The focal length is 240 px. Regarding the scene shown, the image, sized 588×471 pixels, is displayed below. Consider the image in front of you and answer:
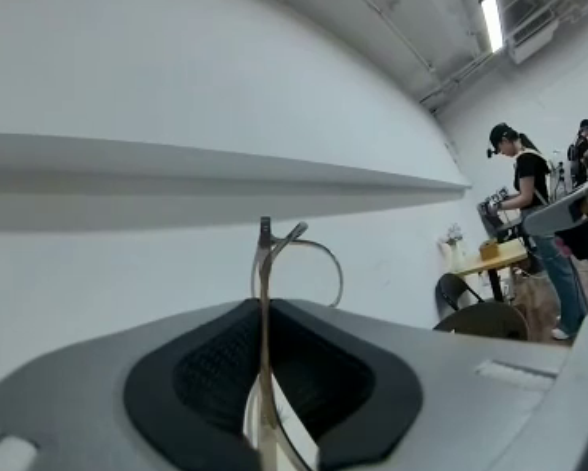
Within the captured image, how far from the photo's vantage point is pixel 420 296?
4.579 ft

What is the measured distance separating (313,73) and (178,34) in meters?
0.77

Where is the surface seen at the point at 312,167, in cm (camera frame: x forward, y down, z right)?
(85.6, -24.6, 7.1)

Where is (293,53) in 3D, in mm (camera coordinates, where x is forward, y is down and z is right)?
(1065, -982, 20)

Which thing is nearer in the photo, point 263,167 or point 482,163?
point 263,167

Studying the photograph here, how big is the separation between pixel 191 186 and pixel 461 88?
5.36m

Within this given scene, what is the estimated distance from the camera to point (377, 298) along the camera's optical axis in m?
1.10

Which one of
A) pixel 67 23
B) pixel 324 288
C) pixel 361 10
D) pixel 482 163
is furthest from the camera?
pixel 482 163

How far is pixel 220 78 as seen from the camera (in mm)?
637

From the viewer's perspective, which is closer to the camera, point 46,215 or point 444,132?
point 46,215

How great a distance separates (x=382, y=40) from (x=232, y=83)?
2504mm

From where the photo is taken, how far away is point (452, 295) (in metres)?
1.55

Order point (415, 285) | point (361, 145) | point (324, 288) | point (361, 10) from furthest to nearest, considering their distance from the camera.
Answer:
point (361, 10) > point (415, 285) > point (361, 145) > point (324, 288)

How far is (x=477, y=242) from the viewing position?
3.00 meters

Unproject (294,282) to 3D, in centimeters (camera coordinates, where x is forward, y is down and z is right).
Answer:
(81.1, 15.7, 0.4)

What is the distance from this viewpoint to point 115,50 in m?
0.41

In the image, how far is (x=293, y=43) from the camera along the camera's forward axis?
1.12m

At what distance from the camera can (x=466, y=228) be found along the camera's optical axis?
2.82m

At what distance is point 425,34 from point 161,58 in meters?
3.52

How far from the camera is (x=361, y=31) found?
1892 millimetres

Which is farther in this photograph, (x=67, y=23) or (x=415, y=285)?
(x=415, y=285)

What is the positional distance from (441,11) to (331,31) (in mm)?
1700

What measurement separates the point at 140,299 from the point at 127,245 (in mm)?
132
